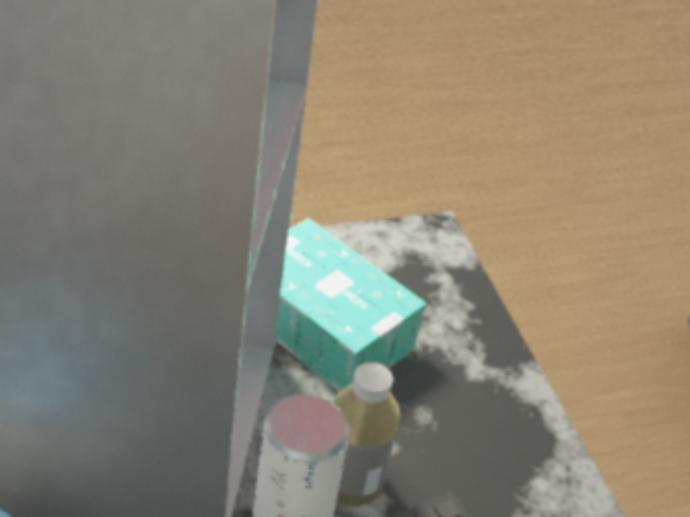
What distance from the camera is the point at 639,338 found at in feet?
8.071

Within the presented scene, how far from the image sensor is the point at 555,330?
96.31 inches

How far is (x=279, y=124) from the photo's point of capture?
34.10 inches

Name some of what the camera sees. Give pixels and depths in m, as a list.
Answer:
- can (299, 470): 0.890 m
- box (342, 309): 1.084 m

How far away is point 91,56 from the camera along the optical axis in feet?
2.068

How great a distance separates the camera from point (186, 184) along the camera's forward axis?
681 millimetres

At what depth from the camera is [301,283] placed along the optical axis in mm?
1103
